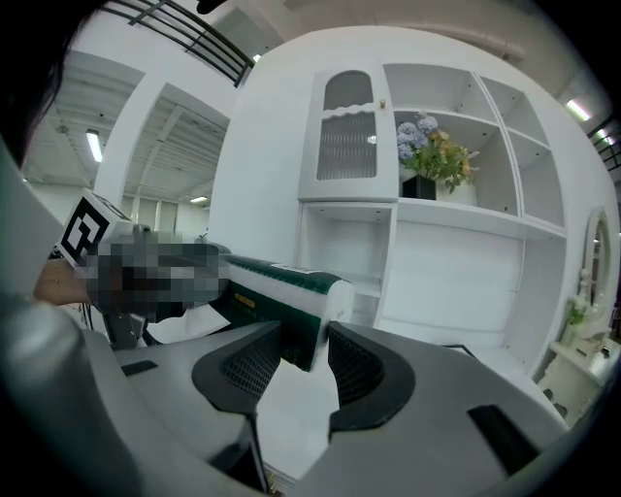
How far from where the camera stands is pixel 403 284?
53.7cm

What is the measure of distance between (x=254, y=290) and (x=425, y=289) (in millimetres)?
654

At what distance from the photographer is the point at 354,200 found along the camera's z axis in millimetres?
392

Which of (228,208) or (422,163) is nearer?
(422,163)

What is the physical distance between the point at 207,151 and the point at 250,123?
5.601 feet

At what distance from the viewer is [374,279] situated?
0.537m

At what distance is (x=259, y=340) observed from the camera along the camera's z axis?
0.261ft

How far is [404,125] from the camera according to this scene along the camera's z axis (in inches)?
12.27

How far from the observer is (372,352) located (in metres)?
0.061

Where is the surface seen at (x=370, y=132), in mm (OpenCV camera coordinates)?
(179, -349, 354)

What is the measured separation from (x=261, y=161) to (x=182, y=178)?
369.1 centimetres

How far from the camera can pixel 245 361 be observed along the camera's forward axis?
6.6 centimetres

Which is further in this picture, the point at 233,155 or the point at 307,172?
the point at 233,155

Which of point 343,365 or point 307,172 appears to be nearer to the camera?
point 343,365

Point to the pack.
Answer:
[287, 281]

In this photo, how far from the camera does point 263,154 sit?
88.5 centimetres

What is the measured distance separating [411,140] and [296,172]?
0.603 m

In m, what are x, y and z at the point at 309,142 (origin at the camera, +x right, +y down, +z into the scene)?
(-0.005, -0.366, 0.439)
